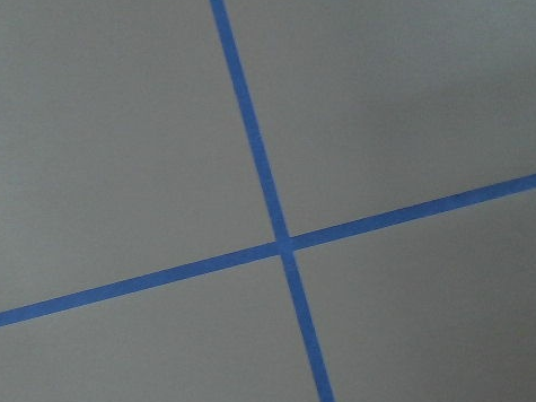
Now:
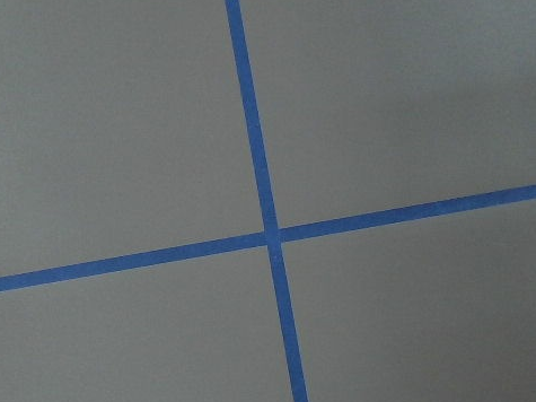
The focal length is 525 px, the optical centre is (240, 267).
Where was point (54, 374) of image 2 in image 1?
[79, 401]
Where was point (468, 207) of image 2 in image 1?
[477, 199]
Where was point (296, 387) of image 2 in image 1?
[321, 394]
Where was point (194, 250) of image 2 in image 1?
[208, 265]
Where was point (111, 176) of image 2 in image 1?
[119, 200]
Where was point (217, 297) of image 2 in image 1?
[234, 310]
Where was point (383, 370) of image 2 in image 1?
[407, 370]
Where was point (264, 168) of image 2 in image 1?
[270, 179]
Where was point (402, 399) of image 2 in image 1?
[429, 397]
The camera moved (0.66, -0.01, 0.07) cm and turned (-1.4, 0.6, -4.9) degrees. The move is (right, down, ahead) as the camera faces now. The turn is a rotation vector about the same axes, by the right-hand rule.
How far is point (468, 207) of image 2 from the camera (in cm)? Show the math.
Same point in image 1: (477, 199)
Lens distortion: small
Without the rotation = (477, 199) rotated by (1.4, -0.6, 4.9) degrees = (477, 207)
Parallax in x = 477 - 468 = 9 px, too small to triangulate
Estimated depth ≈ 36.9 cm
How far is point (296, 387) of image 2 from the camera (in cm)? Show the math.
Same point in image 1: (321, 394)
Lens distortion: small
Without the rotation = (321, 394) rotated by (1.4, -0.6, 4.9) degrees = (304, 386)
Parallax in x = 304 - 296 = 8 px, too small to triangulate
Estimated depth ≈ 36.9 cm
